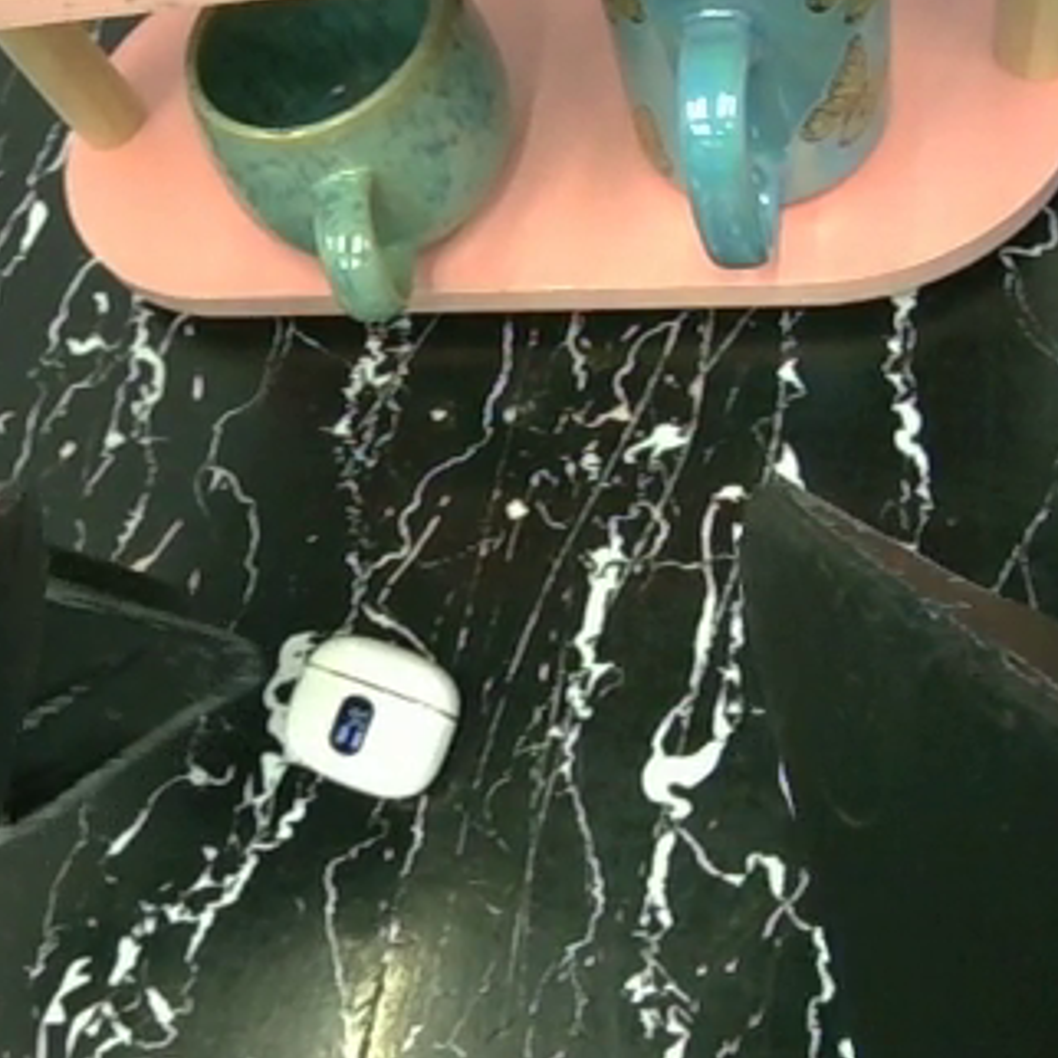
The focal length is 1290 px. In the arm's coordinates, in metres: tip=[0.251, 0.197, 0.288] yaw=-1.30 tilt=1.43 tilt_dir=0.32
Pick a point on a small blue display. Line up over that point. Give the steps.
Small blue display: pixel (353, 727)
Where the gripper would land: (729, 879)
Error right in the picture ≈ -0.105 m
Error up in the picture ≈ 0.047 m
Picture right, in the arm's axes = (cos(yaw), sin(yaw)) = (cos(-1.30), sin(-1.30)) = (0.267, -0.964)
Picture up, in the arm's axes = (-sin(yaw), cos(yaw)) = (0.964, 0.267)
Move = error right × picture right + error up × picture up = -0.105 × (0.267, -0.964) + 0.047 × (0.964, 0.267) = (0.017, 0.114) m
New position = tip + move = (0.251, 0.197) + (0.017, 0.114) = (0.268, 0.311) m
Length of the move = √(0.017² + 0.114²) = 0.115 m
Lined up already (within 0.02 m)? 0.115 ≥ 0.02, so no
